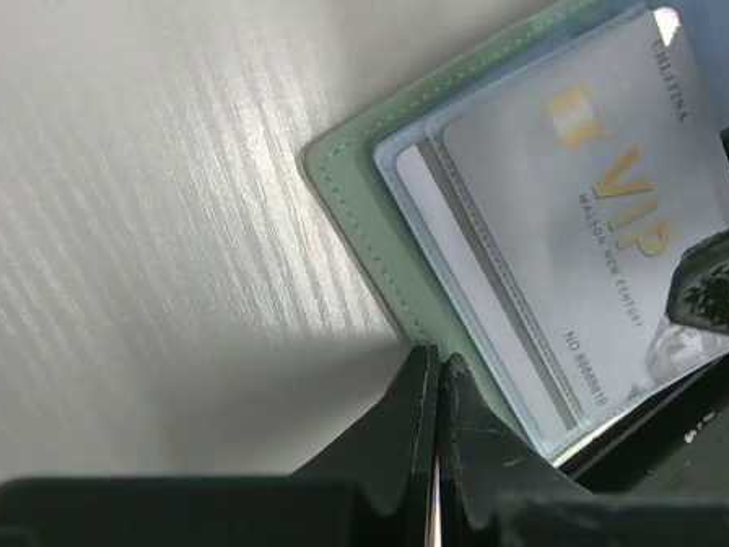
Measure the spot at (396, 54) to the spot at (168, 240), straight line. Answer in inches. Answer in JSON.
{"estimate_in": 2.5}
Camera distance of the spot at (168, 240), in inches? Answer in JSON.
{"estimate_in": 4.8}
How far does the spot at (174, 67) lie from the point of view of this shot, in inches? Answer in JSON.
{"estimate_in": 4.7}
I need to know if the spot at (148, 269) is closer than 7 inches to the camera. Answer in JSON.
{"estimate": true}
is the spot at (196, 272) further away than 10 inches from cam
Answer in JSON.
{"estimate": false}
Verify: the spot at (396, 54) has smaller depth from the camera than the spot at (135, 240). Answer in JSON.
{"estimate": false}
